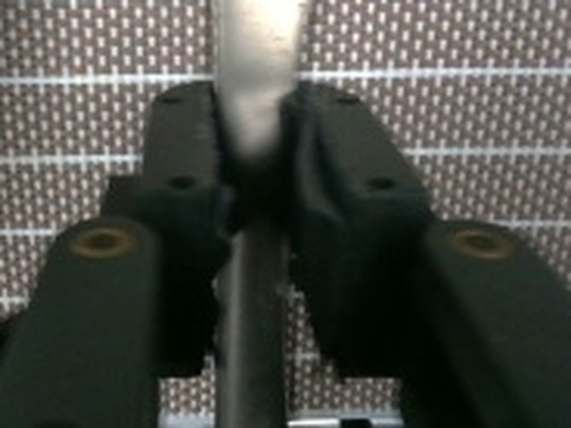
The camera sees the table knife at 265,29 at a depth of 4 in.
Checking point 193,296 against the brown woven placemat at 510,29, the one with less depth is point 193,296.
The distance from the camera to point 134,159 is 4 in.
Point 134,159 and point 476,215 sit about 2 in from each other.
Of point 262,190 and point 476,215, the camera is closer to point 262,190.
